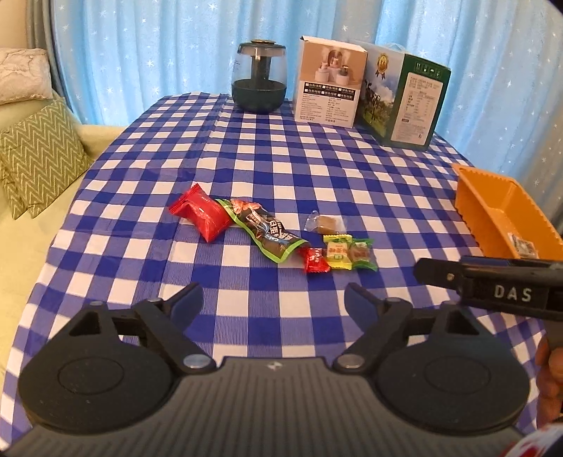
Question: Give me the depth of the point at <52, 169>. Use mm.
Answer: 742 mm.

Question: For the log: distance between the point at <144, 283> and the point at <141, 77> (mm)?
Answer: 946 mm.

Question: Estimate the distance from the camera to the point at <144, 283>. Use mm.
Answer: 229 mm.

Question: In terms of depth, which comes first from the camera: the point at <205, 89> or the point at <267, 119>?
Answer: The point at <267, 119>.

Question: What's the depth to the point at <312, 195> (mm)?
Answer: 352 mm.

Question: Please give distance of the point at <205, 89> from the point at <476, 137>. Use mm.
Answer: 1011 mm.

